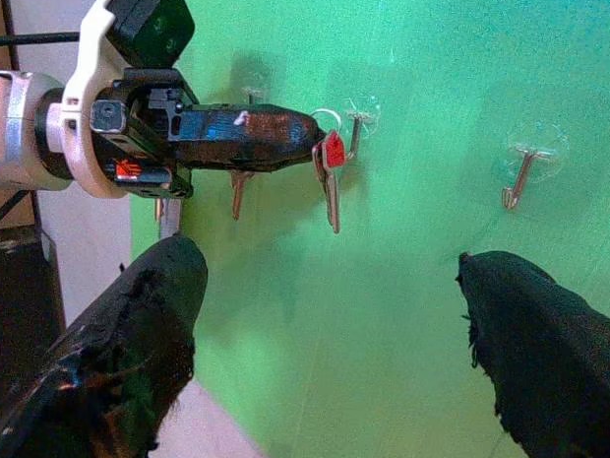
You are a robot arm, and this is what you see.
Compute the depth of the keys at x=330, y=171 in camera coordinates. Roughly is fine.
19 cm
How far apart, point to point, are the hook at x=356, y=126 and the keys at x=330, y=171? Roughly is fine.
5 cm
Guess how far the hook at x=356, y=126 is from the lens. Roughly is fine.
22 cm
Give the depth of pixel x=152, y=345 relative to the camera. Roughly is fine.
7 cm
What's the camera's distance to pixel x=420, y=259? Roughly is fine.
21 cm
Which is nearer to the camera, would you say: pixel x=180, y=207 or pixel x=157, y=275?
pixel x=157, y=275
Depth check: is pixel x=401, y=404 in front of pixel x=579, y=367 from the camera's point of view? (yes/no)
no
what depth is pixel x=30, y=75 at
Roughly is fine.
19 cm
